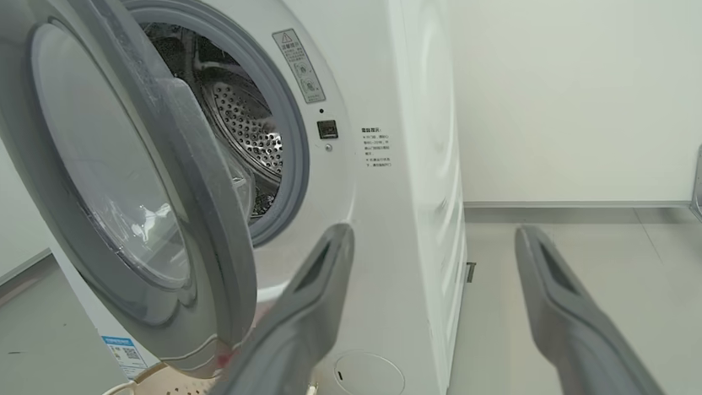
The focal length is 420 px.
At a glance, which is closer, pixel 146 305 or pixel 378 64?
pixel 378 64

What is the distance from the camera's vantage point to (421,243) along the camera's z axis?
0.46 metres

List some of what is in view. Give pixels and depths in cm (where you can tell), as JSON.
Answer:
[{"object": "door", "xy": [216, 232], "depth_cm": 29.6}, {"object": "steel drum", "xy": [240, 118]}]

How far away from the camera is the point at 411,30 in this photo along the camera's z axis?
0.42 metres

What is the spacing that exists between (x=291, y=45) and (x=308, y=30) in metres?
0.03

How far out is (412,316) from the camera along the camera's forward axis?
50.2 centimetres

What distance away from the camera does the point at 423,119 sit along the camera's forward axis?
18.44 inches

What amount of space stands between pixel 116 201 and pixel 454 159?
0.51 meters

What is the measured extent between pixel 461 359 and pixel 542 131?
0.54m

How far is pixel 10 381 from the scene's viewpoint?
2.898ft

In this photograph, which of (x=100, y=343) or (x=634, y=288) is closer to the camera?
(x=634, y=288)

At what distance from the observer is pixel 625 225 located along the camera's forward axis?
937mm

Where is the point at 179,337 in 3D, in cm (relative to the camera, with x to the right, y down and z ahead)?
(-16.9, 13.8, 43.9)

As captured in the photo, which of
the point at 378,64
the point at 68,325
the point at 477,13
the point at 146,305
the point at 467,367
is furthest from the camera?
the point at 68,325

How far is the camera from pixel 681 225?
0.88 m

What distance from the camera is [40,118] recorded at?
1.760 ft

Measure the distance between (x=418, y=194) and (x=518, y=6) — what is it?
22.89 inches

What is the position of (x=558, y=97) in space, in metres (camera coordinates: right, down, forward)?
(0.446, -0.219, 0.846)
